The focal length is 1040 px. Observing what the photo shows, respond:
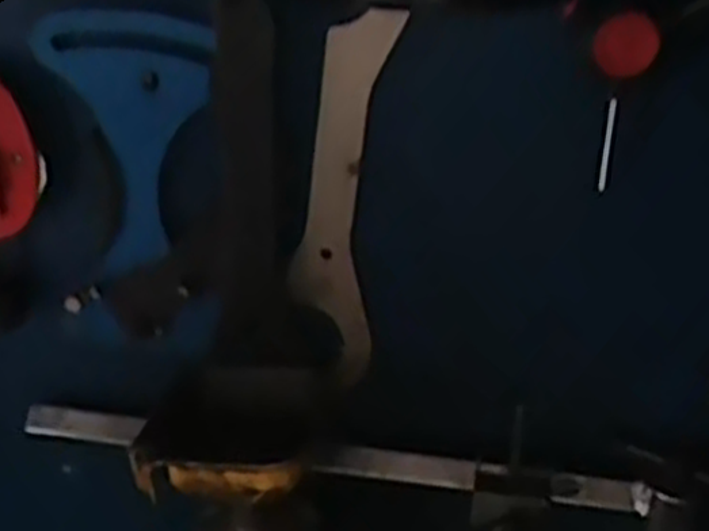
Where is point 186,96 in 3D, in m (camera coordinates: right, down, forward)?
(-0.086, -0.087, 0.545)

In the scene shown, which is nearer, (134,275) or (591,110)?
(591,110)

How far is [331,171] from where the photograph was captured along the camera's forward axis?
0.566 metres

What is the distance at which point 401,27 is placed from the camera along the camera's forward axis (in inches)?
20.68

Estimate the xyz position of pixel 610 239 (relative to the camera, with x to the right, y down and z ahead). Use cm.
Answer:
(13.5, -1.4, 54.2)

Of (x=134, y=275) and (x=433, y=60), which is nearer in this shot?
(x=433, y=60)

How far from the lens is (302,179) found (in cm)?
56.5

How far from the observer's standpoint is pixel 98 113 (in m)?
0.565

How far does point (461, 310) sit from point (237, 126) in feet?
0.514

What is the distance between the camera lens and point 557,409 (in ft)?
1.922

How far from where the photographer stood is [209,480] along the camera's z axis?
1.725 ft

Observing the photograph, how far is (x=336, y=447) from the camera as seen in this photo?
612mm

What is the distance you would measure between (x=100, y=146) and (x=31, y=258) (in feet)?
0.273

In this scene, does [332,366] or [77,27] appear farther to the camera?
[332,366]

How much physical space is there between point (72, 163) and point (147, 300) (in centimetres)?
8.5

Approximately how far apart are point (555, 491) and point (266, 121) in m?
0.264

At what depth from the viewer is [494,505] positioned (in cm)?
57.9

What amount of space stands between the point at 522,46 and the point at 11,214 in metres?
0.291

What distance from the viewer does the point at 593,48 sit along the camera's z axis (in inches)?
19.35

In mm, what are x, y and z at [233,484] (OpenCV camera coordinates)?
(-60, 109, 524)

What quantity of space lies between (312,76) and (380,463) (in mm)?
228
